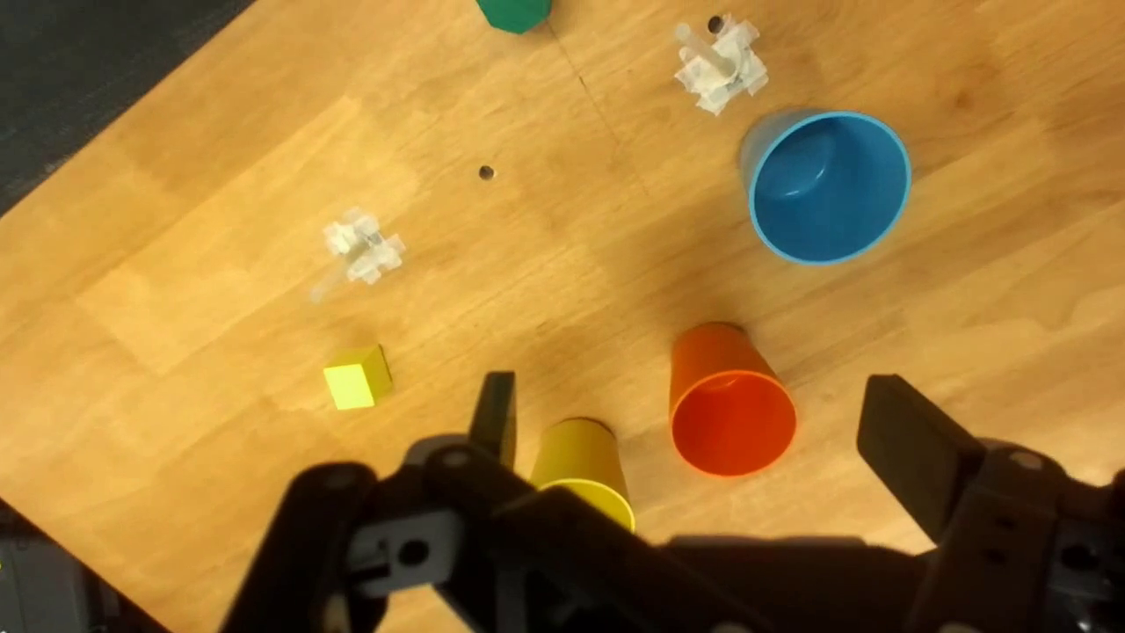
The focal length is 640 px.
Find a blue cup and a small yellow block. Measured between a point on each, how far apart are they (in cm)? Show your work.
Blue cup: pixel (822, 159), depth ~ 39.0 cm
Small yellow block: pixel (357, 374), depth ~ 44.5 cm
Offset across the image ~ 32.8 cm
Depth offset = 44.5 - 39.0 = 5.5 cm
Total distance = sqrt(offset across the image**2 + depth offset**2) = sqrt(32.8**2 + 5.5**2) = 33.3 cm
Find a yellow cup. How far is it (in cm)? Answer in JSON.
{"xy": [580, 460], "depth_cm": 42.9}
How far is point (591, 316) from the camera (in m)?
0.449
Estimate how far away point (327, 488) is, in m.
0.103
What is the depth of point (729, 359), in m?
0.386
